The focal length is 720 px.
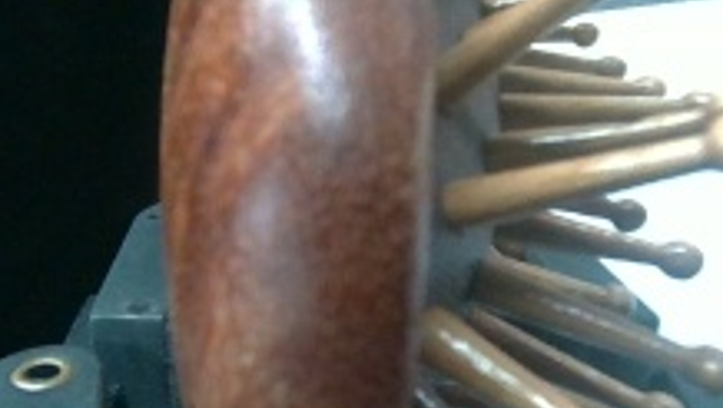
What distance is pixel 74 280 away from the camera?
1256 mm

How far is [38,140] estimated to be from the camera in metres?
1.164

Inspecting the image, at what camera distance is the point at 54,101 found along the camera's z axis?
3.840 ft

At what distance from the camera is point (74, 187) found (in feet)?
4.008

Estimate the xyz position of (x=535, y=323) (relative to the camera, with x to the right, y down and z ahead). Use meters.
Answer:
(0.016, 0.011, 0.071)

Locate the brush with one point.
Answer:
(290, 233)

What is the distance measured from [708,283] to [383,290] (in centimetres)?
30.9

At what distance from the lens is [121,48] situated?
4.035 ft

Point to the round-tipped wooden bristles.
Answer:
(582, 177)

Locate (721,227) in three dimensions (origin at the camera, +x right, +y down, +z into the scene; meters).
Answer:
(0.158, 0.011, 0.342)

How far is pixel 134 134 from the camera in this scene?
1277 millimetres

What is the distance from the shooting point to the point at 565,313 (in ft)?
0.230

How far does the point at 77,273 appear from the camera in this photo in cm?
125.8
